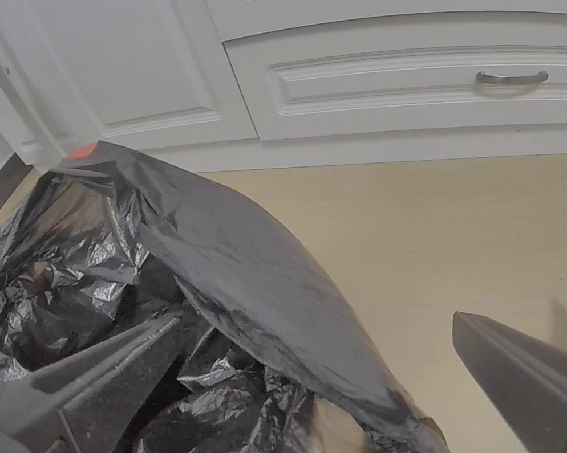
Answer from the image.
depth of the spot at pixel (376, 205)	45.5 centimetres
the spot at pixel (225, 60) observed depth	38.0 centimetres
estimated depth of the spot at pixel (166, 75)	41.9 centimetres
